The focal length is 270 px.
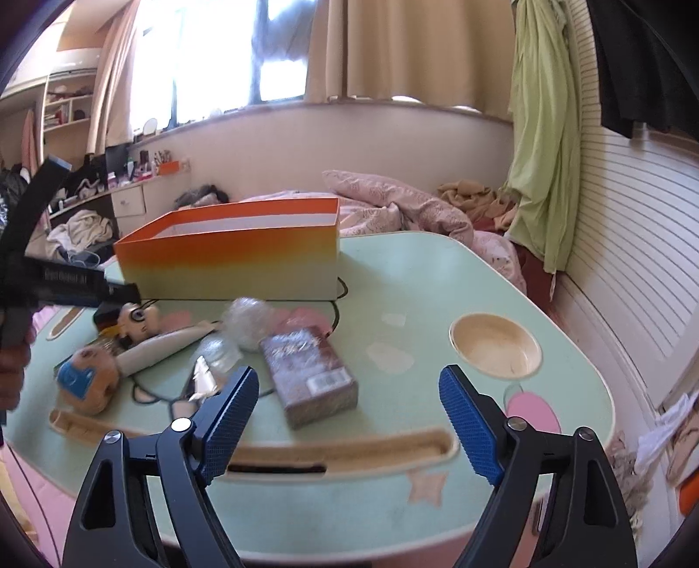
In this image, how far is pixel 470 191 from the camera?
0.940m

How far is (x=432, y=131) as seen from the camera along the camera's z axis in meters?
1.052

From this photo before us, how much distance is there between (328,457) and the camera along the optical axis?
0.375ft

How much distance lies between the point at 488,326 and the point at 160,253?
30.6 centimetres

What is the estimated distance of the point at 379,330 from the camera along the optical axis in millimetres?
202

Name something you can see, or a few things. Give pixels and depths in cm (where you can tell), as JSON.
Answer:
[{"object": "brown packet", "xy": [310, 376], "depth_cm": 13.6}, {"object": "white tube", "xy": [162, 350], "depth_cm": 15.7}, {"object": "long groove", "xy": [341, 446], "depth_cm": 12.0}, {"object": "crumpled clear wrapper", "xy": [249, 323]}, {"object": "shiny silver cone", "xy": [203, 380], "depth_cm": 12.8}]

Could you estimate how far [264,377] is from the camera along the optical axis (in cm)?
15.8

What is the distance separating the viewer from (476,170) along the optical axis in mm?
1097

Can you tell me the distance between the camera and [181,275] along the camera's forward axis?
0.720ft

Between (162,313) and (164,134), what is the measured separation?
1.886m

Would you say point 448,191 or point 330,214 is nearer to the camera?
point 330,214

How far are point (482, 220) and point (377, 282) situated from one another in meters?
0.779

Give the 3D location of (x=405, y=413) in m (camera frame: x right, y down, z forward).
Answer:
(0.031, 0.064, 0.138)

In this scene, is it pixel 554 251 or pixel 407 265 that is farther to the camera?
pixel 554 251

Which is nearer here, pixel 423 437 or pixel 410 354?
pixel 423 437

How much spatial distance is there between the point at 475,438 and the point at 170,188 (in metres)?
1.765

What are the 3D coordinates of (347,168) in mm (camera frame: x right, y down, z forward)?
(-8, -644, 1244)

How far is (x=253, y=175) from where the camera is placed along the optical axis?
4.424 feet
